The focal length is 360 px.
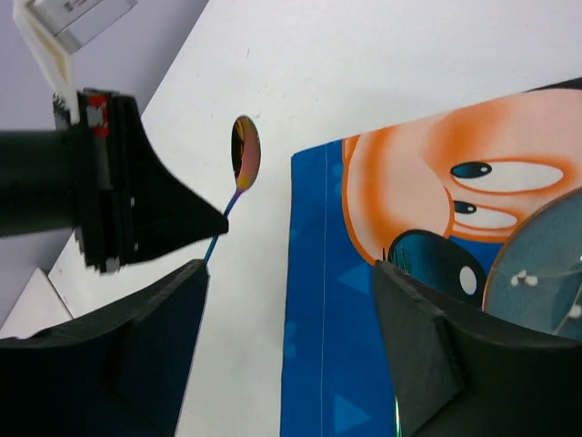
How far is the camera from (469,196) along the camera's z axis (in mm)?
315

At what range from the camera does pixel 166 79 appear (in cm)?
66.7

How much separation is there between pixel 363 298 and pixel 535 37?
293 mm

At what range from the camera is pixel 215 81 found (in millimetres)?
583

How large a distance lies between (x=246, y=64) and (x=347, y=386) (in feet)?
1.54

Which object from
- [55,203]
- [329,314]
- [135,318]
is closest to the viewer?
[135,318]

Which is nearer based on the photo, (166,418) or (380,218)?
(166,418)

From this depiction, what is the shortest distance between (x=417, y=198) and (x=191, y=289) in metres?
0.27

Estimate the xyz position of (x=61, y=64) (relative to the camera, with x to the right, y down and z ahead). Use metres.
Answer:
(-0.104, -0.070, 0.162)

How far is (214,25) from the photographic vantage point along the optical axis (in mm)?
641

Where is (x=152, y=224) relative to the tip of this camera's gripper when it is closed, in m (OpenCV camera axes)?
(-0.086, -0.016, 0.079)

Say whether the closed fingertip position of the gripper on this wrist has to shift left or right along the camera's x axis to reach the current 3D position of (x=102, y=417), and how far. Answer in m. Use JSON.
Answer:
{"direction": "left", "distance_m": 0.037}

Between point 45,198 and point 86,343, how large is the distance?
144mm

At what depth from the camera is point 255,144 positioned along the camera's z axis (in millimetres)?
256

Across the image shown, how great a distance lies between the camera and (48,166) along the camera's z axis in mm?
178

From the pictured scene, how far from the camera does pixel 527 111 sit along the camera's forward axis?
1.029 ft

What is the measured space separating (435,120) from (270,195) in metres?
0.20

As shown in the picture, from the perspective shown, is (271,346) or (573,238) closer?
(573,238)

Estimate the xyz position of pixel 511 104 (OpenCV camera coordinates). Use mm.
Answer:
(204, -103, 324)

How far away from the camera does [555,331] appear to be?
0.25 m

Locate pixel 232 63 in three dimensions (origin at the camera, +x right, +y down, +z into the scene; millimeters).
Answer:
(-89, -248, 575)

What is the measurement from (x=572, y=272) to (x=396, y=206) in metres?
0.15

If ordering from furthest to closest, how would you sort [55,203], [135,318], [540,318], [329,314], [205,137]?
1. [205,137]
2. [329,314]
3. [540,318]
4. [55,203]
5. [135,318]

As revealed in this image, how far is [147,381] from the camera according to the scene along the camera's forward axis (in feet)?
0.30

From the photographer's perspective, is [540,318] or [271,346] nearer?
[540,318]

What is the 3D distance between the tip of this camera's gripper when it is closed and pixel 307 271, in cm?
23.0

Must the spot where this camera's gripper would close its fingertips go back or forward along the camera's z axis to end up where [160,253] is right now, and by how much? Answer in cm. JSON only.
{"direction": "forward", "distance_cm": 8.8}
